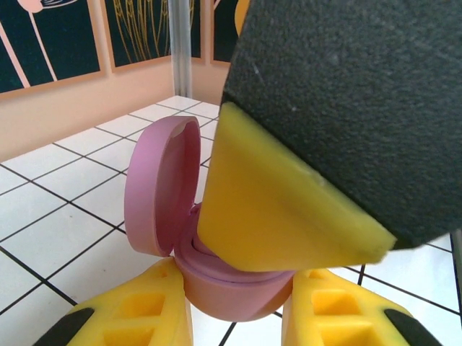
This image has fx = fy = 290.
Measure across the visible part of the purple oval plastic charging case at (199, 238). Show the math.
Real size: about 5.6 cm
Edges: (137, 141), (251, 319)
Size in pixels = sqrt((251 - 137)^2 + (319 - 141)^2) = 211 px
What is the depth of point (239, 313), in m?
0.08
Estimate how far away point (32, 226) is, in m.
0.38
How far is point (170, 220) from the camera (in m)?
0.10
